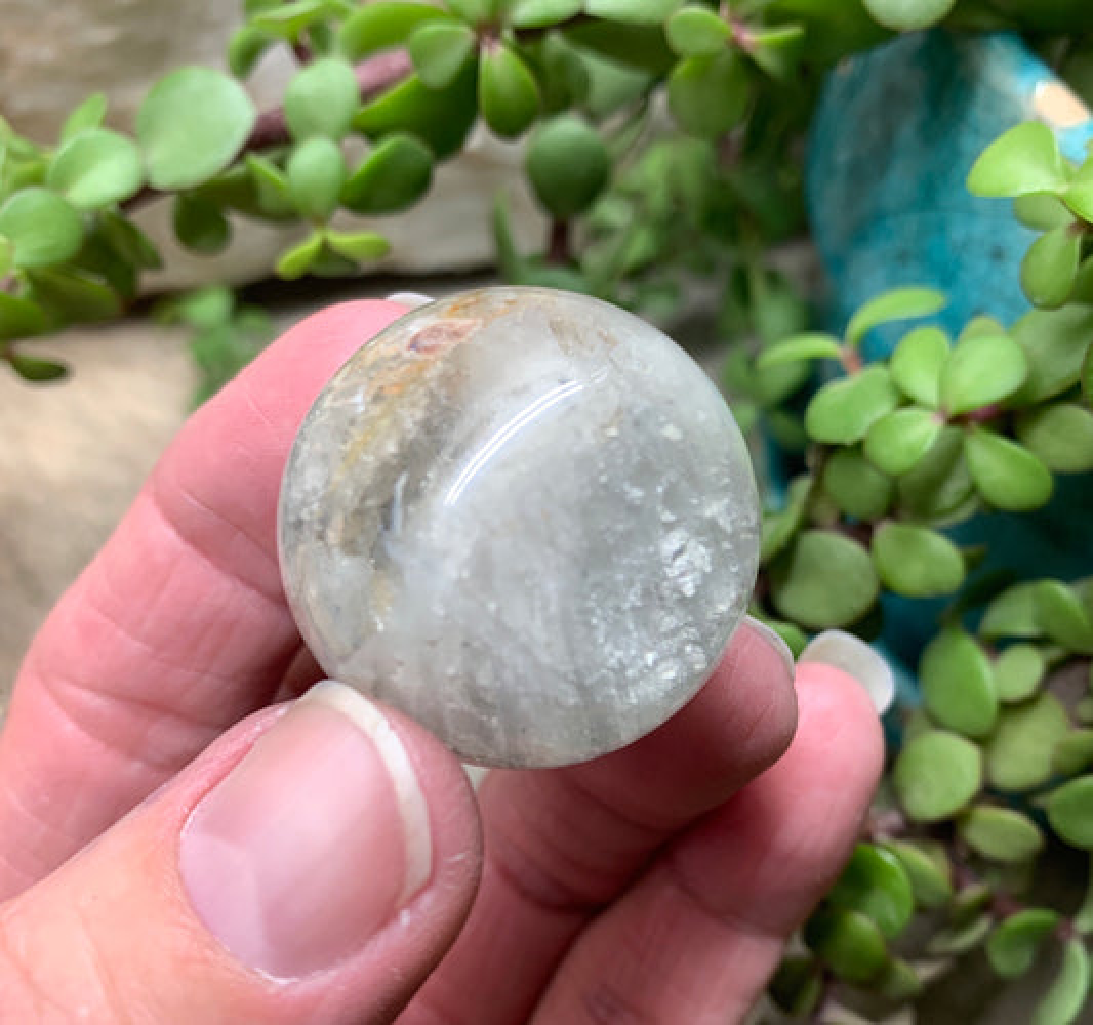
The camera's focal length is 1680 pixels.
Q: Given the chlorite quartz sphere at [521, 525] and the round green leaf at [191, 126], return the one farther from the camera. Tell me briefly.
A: The round green leaf is further away.
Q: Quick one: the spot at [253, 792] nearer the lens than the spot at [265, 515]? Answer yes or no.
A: yes
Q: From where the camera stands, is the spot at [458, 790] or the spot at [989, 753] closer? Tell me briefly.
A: The spot at [458, 790], I think.
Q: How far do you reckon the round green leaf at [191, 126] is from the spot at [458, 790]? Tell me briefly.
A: It's about 7.8cm.
